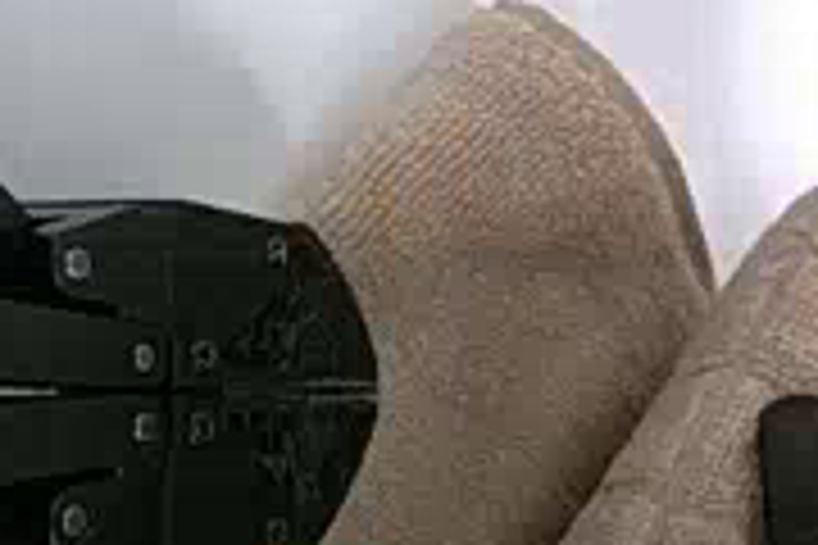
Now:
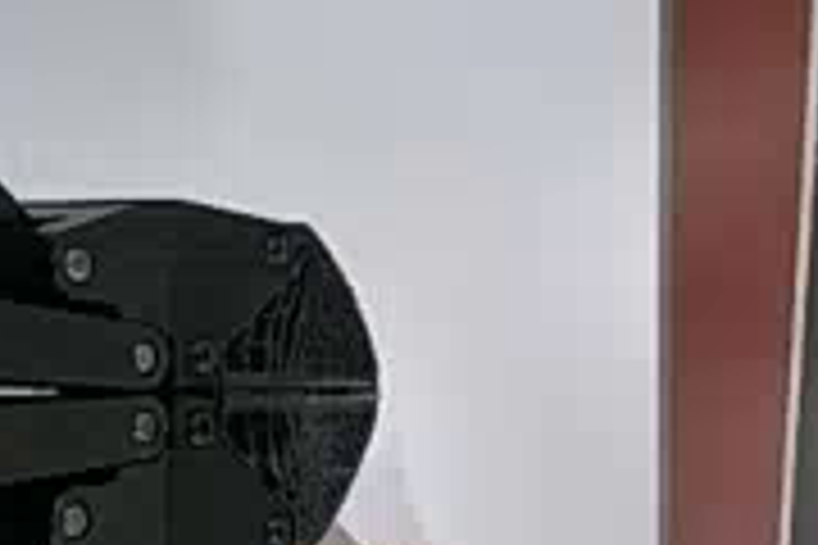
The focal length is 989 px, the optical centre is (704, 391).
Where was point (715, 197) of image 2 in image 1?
out of view
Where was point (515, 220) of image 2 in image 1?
out of view
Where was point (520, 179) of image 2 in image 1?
out of view
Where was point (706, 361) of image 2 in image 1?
out of view
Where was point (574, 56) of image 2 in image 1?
out of view
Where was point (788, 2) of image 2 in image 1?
out of view
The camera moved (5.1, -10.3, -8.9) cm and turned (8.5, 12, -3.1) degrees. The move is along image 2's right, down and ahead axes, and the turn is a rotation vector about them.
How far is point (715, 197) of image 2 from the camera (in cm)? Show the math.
In image 1: out of view, so can't triangulate
Depth ~ 259.0 cm
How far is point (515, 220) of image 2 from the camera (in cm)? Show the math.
In image 1: out of view, so can't triangulate
Depth ~ 40.8 cm
